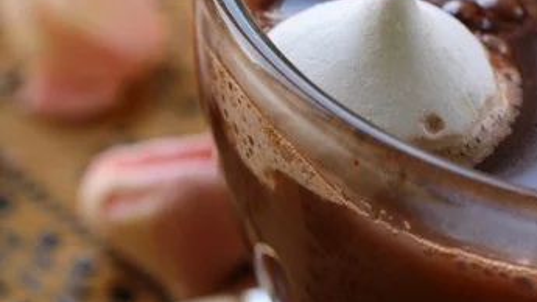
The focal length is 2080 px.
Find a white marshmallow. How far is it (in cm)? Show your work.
Position in the image: (400, 67)
Opposite edges: (291, 17), (509, 126)
Span in the image = √((509 − 291)² + (126 − 17)²) = 244 px
Real span ≈ 2.2 cm
Depth = focal length × real span / span in the image = 2080 × 2.2 / 244 = 18.8 cm
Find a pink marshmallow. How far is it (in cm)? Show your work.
Position in the image: (165, 212)
Opposite edges: (103, 153), (231, 274)
Span in the image = √((231 − 103)² + (274 − 153)²) = 176 px
Real span ≈ 2.1 cm
Depth = focal length × real span / span in the image = 2080 × 2.1 / 176 = 24.8 cm
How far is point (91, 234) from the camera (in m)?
0.254
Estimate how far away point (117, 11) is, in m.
0.277
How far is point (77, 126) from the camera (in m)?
0.270
